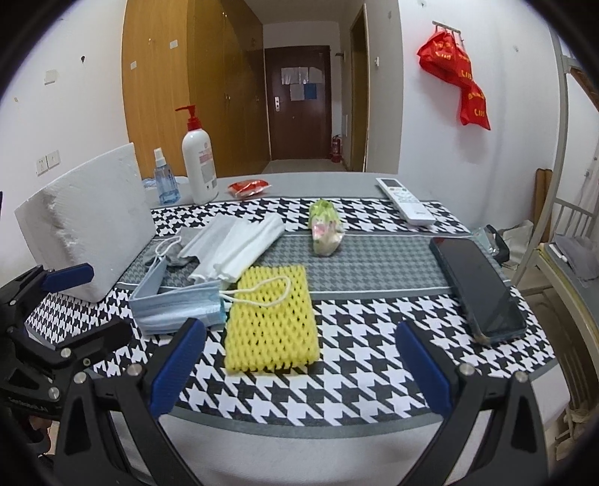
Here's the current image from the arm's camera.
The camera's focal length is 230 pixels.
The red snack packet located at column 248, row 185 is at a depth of 16.1 inches.
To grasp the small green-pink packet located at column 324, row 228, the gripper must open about 1.6 inches.
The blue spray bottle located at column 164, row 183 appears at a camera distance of 16.5 inches.
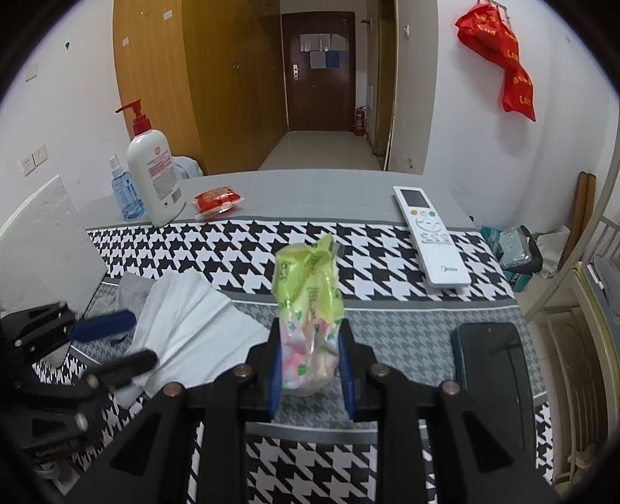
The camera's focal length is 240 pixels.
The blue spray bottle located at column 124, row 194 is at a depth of 12.3 inches.
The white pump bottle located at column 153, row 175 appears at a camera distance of 10.4 inches.
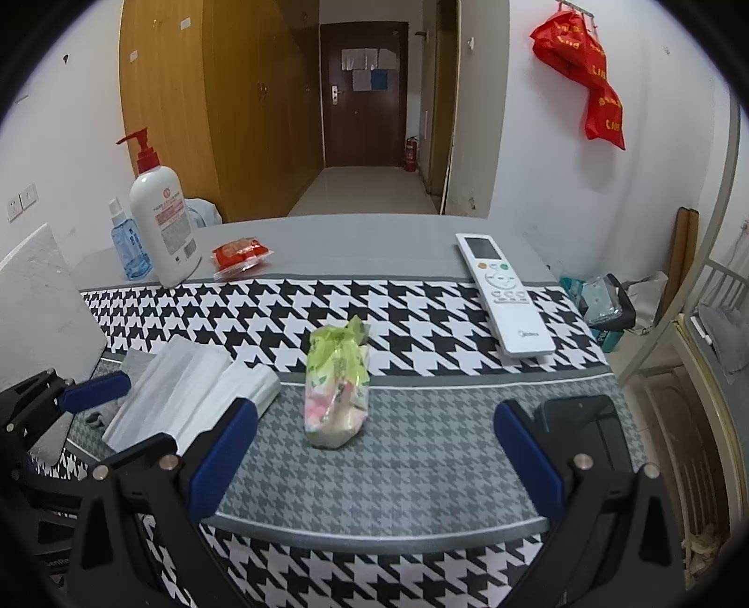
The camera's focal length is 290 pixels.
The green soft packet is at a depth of 6.4 inches.
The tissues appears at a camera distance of 6.6 inches.
